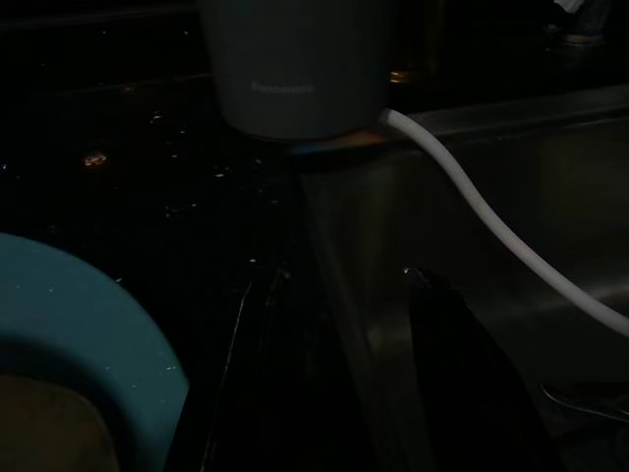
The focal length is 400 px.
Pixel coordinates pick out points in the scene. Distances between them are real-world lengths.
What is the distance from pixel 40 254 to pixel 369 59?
0.185 metres

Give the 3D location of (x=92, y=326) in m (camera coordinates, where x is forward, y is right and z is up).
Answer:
(0.128, -0.073, -0.031)

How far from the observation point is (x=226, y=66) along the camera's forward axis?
0.729ft

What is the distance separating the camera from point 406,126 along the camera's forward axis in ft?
0.885

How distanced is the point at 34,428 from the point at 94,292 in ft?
0.138

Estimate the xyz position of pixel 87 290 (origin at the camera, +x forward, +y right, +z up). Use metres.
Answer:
(0.131, -0.076, -0.019)

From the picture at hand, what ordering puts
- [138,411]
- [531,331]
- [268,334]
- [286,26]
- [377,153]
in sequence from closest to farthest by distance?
[268,334]
[138,411]
[286,26]
[377,153]
[531,331]

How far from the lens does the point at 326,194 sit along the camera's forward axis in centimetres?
27.2

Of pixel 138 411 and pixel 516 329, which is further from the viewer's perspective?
pixel 516 329

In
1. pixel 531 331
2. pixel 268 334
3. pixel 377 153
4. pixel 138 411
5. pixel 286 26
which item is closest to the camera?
pixel 268 334

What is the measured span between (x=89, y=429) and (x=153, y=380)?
0.063 ft

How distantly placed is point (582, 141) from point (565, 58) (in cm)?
7.7

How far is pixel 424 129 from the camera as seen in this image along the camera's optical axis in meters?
0.275

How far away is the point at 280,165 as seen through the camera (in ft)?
0.739

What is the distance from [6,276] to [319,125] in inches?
6.52

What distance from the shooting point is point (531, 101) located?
12.24 inches

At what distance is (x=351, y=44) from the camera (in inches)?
8.43

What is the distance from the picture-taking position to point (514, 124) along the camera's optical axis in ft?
0.982

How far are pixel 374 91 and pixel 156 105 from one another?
0.479 ft

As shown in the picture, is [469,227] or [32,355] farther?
[469,227]

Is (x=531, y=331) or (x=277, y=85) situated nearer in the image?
(x=277, y=85)

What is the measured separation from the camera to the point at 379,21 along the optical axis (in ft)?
0.706

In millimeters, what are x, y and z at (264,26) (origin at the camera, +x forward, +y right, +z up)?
(200, -27, 103)
